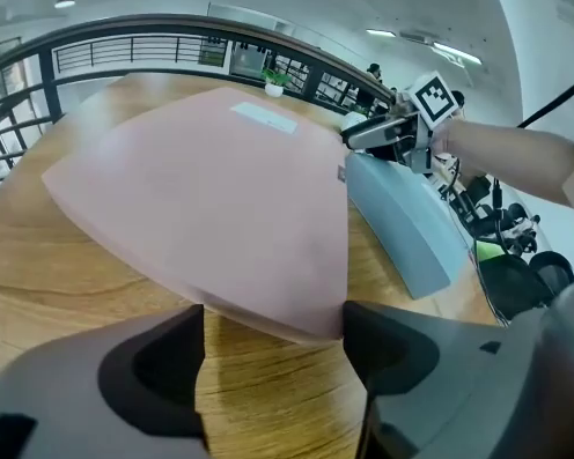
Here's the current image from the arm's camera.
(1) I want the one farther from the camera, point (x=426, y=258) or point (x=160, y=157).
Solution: Ranking point (x=426, y=258) and point (x=160, y=157) by depth, the farther comes out as point (x=426, y=258).
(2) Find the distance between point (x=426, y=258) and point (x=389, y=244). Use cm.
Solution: Measured point to point, point (x=426, y=258) and point (x=389, y=244) are 5.5 centimeters apart.
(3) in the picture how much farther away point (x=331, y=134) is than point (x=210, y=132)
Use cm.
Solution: From the viewpoint, point (x=331, y=134) is farther than point (x=210, y=132) by approximately 10.6 centimeters.
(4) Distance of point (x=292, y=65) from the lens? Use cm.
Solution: Point (x=292, y=65) has a depth from the camera of 343.0 centimeters.
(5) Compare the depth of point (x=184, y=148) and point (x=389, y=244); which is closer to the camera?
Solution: Looking at point (x=184, y=148) and point (x=389, y=244), what sits nearer the lens is point (x=184, y=148).
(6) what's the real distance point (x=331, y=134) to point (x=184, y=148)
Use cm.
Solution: The real-world distance between point (x=331, y=134) and point (x=184, y=148) is approximately 21.0 centimeters.
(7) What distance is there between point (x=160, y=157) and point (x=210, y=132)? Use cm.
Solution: The 3D distance between point (x=160, y=157) and point (x=210, y=132) comes to 5.1 centimeters.
